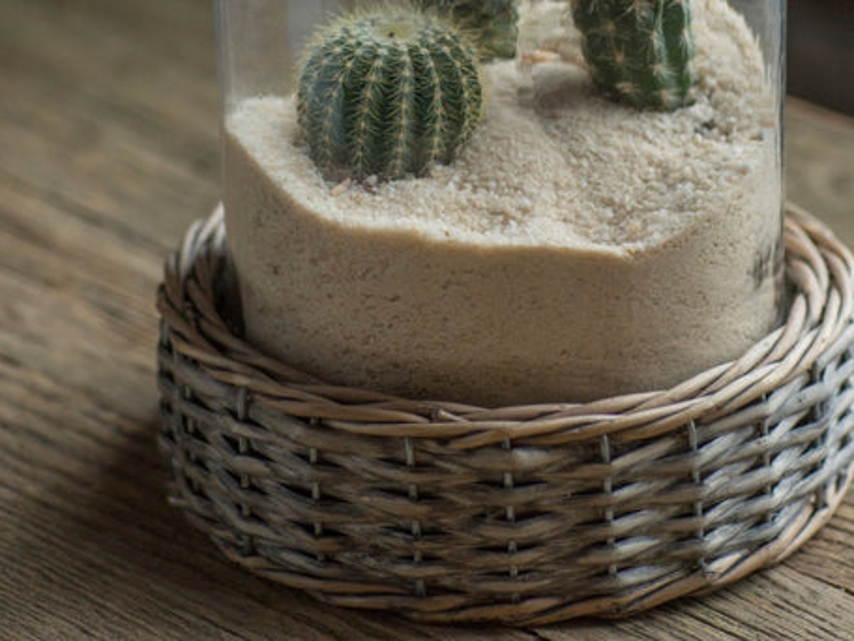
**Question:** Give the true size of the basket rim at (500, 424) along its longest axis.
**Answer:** About 20.9 centimetres.

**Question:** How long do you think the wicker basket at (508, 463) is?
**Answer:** Approximately 21.3 centimetres.

